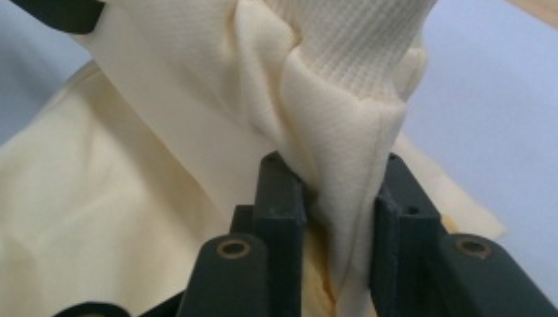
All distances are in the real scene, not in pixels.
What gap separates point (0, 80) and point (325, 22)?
0.213 meters

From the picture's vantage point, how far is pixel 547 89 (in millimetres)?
206

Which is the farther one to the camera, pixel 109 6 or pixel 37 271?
pixel 37 271

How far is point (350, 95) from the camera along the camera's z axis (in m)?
0.074

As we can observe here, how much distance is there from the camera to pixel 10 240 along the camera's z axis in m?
0.142

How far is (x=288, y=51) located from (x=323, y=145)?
0.061ft

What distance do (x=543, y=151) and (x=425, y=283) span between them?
0.150m

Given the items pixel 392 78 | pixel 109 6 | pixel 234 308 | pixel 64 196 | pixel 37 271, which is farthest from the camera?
pixel 64 196

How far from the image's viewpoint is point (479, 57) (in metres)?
0.218

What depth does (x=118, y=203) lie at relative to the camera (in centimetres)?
16.6

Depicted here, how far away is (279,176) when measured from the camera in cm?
8.7

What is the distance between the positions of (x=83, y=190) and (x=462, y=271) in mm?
148

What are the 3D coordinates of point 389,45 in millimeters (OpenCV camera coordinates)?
(19, -20, 72)

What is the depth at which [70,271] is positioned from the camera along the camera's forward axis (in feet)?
0.460

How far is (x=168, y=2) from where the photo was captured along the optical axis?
0.082 m

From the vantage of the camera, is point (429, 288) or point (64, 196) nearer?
point (429, 288)

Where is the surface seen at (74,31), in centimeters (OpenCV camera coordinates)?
(-5.3, -3.3, 11.0)

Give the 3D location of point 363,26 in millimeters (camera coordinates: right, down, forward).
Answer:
(14, -22, 70)

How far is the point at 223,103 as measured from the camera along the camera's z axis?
0.308 feet

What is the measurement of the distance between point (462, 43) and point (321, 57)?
0.595 ft

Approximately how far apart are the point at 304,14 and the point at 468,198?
0.134 metres

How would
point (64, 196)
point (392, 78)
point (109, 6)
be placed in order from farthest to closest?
point (64, 196) > point (109, 6) > point (392, 78)

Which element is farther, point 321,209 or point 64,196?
point 64,196
